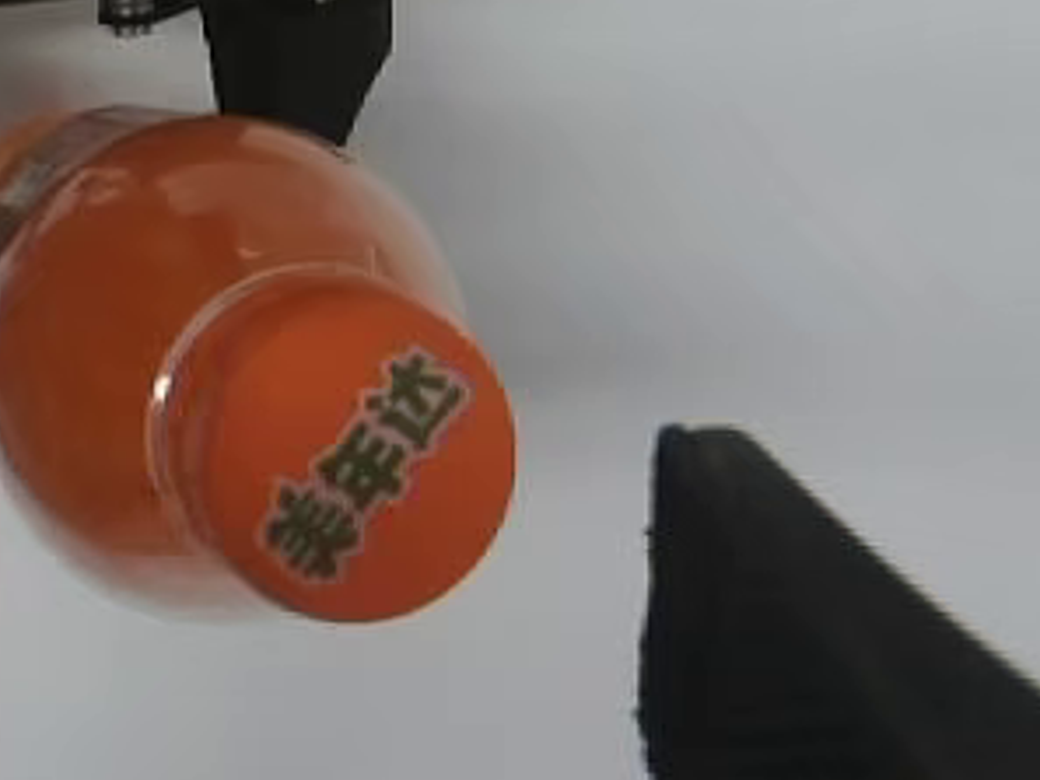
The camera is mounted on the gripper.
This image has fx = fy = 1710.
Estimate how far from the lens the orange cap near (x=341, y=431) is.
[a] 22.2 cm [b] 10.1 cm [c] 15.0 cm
[c]
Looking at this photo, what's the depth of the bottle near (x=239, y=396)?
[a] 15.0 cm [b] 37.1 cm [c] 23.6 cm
[a]
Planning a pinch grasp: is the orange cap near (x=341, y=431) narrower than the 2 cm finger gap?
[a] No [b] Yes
[a]
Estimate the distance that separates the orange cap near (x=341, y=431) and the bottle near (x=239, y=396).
0.9 cm.
